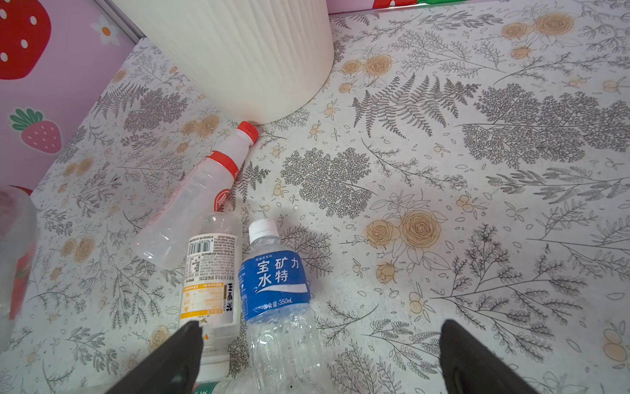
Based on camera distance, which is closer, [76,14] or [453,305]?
[453,305]

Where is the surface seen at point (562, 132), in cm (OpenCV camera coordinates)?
(25.6, -6.2, 24.6)

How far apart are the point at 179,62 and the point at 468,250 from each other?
1.231 ft

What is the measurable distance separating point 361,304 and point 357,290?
0.01 m

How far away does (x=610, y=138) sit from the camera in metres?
0.23

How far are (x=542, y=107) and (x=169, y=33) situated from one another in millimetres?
406

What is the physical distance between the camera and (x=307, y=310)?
0.22m

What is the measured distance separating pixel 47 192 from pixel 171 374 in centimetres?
63.4

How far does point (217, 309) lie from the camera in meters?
0.24

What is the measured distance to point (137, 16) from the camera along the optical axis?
0.25 m

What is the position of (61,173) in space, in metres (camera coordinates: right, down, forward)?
(-0.506, -0.044, 0.502)

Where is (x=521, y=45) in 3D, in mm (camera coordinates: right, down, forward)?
(260, -179, 300)

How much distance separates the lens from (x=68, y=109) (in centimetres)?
58.5

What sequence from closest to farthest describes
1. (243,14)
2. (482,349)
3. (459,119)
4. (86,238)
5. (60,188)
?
(482,349) < (243,14) < (459,119) < (86,238) < (60,188)

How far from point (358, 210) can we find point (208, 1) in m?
0.24

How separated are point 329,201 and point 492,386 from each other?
0.779ft

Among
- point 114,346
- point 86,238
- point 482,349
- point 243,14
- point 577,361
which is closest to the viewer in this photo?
point 482,349

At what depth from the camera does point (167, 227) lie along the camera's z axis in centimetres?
28.1

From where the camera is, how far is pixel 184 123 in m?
0.45

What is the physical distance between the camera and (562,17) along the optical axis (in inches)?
11.72

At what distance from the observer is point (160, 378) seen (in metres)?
0.07

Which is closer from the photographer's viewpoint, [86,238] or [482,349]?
[482,349]

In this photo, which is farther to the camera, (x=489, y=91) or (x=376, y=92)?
(x=376, y=92)
